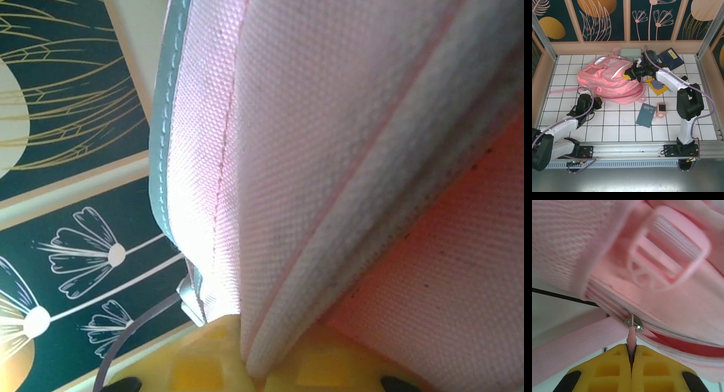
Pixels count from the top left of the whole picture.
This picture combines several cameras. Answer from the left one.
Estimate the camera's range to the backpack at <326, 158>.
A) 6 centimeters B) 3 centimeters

A

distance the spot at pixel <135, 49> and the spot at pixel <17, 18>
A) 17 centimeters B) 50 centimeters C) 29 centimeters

A

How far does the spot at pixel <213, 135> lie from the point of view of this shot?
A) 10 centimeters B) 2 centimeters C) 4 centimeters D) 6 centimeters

A

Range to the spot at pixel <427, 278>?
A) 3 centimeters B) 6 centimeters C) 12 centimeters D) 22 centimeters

B

